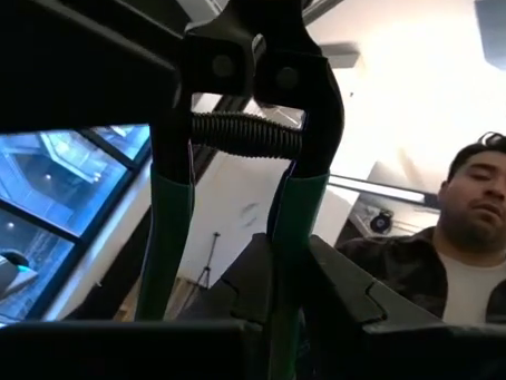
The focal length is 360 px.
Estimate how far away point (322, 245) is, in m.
0.095
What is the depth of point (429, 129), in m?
2.835
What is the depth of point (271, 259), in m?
0.087
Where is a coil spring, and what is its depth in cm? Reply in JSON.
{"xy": [241, 134], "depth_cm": 9.6}
